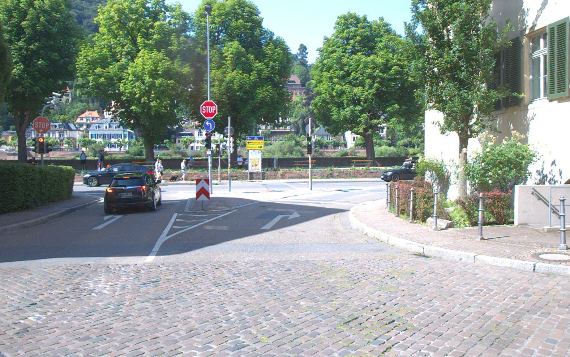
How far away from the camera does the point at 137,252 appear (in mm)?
9795

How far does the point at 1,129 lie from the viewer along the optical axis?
2746 cm

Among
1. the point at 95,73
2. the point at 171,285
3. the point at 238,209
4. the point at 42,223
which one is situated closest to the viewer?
the point at 171,285

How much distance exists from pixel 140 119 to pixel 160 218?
3233 centimetres

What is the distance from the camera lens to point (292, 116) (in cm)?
4607

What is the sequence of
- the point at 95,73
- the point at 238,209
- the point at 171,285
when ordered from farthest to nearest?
the point at 95,73 → the point at 238,209 → the point at 171,285

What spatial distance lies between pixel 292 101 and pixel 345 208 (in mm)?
27779

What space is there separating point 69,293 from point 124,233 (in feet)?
20.5

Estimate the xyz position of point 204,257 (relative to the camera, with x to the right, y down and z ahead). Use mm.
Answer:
(-1459, 1374, 9113)

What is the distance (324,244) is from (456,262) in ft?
9.79

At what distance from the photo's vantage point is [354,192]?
1117 inches

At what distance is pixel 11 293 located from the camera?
21.4 feet

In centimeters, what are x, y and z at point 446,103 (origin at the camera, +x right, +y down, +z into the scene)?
(462, -203, 1424)

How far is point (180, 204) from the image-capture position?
2184 cm

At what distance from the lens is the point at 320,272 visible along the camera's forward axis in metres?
7.75

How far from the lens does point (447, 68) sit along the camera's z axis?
45.4 feet

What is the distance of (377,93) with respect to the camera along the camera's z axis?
166 feet

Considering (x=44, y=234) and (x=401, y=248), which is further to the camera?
(x=44, y=234)

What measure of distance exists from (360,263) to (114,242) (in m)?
5.84

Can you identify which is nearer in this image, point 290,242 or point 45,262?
point 45,262

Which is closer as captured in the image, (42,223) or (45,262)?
(45,262)

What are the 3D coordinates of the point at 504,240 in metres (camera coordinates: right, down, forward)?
(4.35, 1.16, 9.88)

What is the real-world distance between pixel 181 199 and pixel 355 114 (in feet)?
89.4
